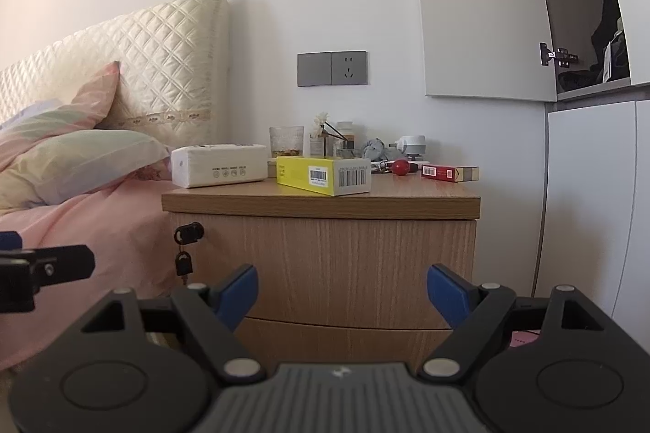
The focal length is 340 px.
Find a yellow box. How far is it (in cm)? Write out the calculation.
Location: (325, 176)
Edge pixels: (322, 193), (323, 158)
Size in the image = sqrt((323 - 322)**2 + (193 - 158)**2) = 35 px
Actual size ~ 4.0 cm
Depth = focal length * actual size / size in the image = 340 * 4.0 / 35 = 38.9 cm
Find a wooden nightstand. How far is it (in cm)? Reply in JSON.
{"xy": [341, 265], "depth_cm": 39.5}
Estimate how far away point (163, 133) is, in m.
0.722
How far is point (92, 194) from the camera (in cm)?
44.2
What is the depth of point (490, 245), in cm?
82.5
